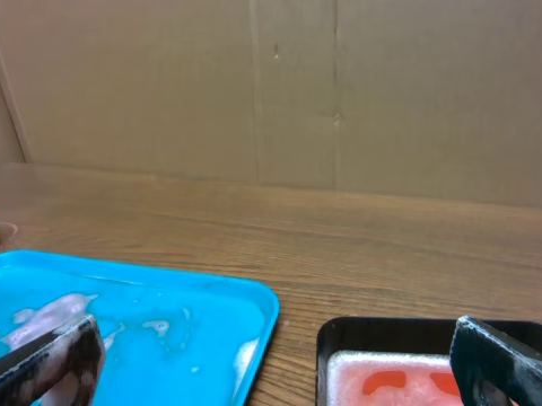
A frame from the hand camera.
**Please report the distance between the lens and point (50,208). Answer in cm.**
67.4

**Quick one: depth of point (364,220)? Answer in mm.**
543

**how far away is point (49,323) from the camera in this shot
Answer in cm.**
38.0

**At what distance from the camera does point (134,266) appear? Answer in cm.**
44.5

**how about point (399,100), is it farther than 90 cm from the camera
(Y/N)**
N

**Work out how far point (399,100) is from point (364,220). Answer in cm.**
19.2

